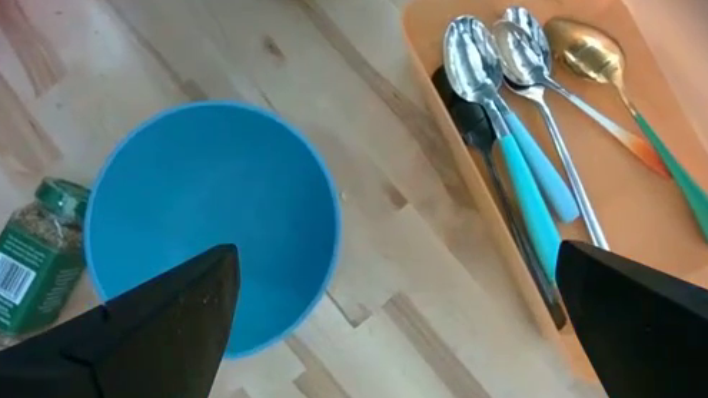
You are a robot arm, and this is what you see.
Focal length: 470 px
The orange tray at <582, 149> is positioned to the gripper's right.
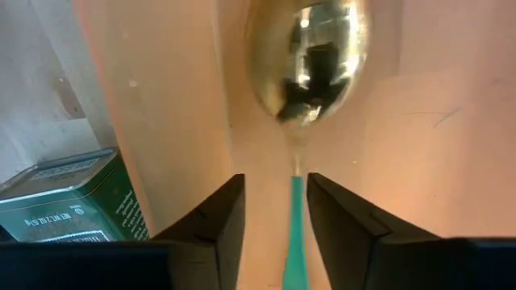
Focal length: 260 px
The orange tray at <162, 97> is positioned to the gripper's left.
